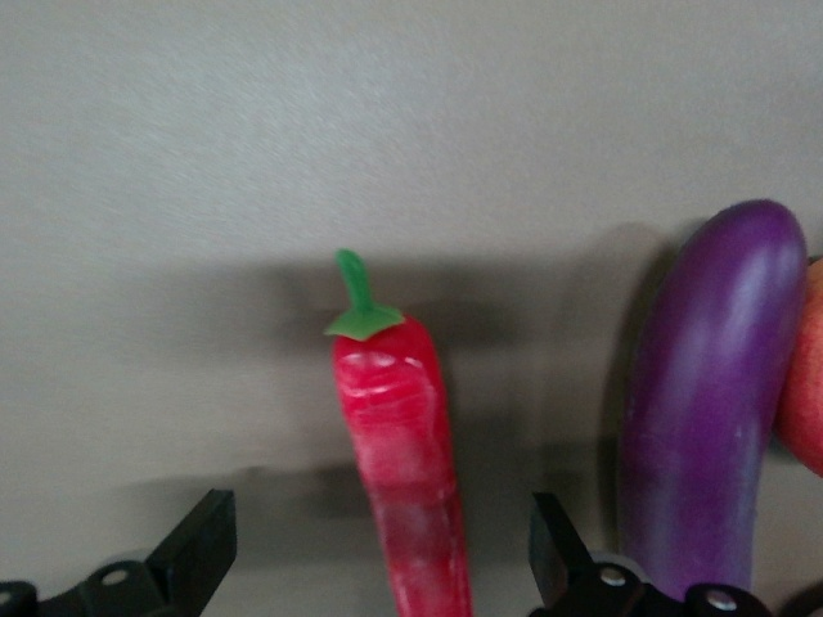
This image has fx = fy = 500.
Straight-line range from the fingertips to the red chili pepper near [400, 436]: 0.039 meters.
